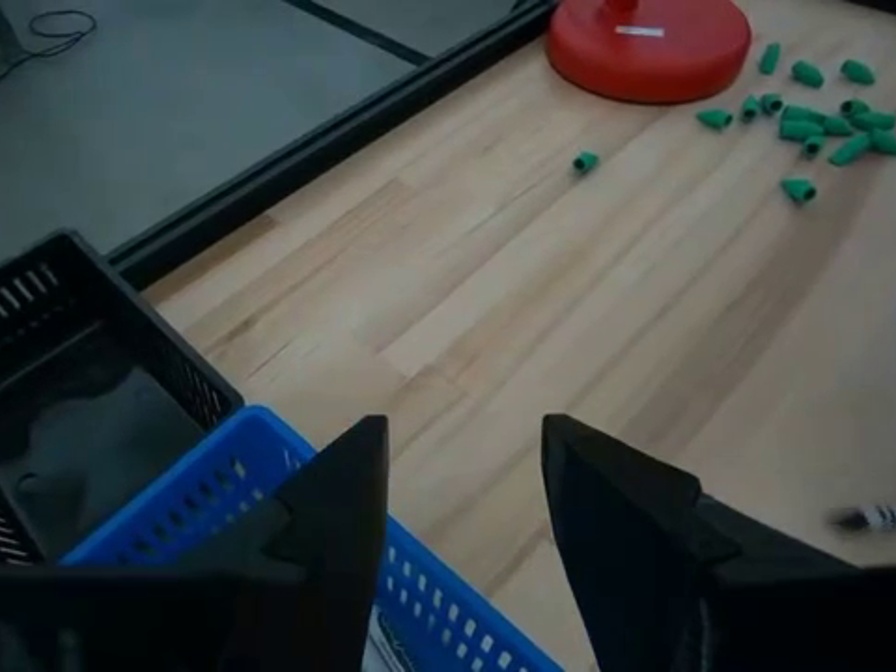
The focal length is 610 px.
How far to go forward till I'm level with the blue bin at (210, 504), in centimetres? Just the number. 10
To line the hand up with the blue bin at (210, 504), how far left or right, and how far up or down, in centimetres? left: 9, down: 8
